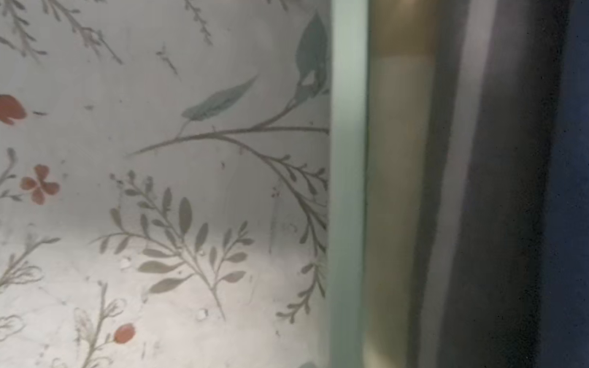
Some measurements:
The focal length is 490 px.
> Find the depth of point (244, 235).
0.168 metres
> Estimate how far from the lens point (134, 364) is.
0.165 metres
> In this picture, how far from the camera is point (46, 241)?
0.165 metres
> What depth would a depth sensor at the camera report for point (133, 159)?
0.167 metres
